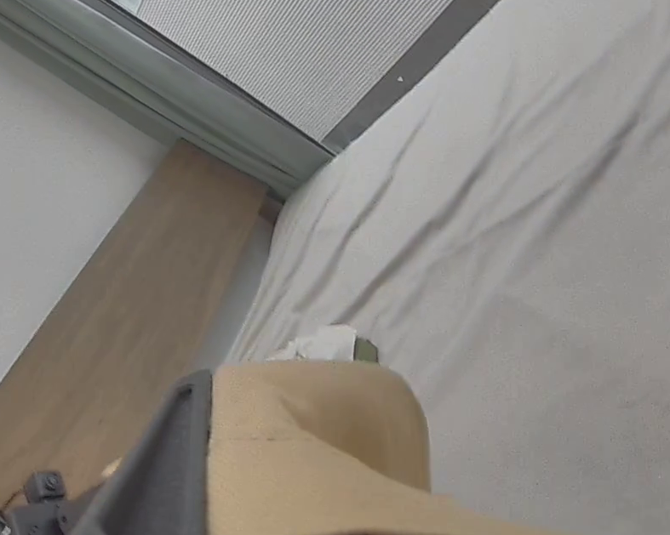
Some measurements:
1. Work out how far the point at (475, 216) is from the camera's viewpoint. Give it in m. Tell me briefly.
0.713 m or so.
2. does the point at (329, 254) exceed 2.2 m in distance from the camera
No.
3. Give the depth of the point at (24, 418) relative to the camera. Give it in m. Tell me briefly.
0.889 m or so.
4. Estimate the distance that separates the point at (621, 200) and the point at (24, 418). Give it in m. Tell me briefly.
1.201 m or so.
5. Is the camera closer to the point at (159, 320) than to the point at (268, 67)?
Yes.
6. is the point at (621, 200) further away than 1.1 m from cam
No.
7. please estimate depth for the point at (90, 286)
Give it in m. Tell me briefly.
About 1.116 m from the camera.
8. What distance separates the point at (475, 216) from the point at (159, 320) in m? Tell me briefly.
Roughly 0.891 m.
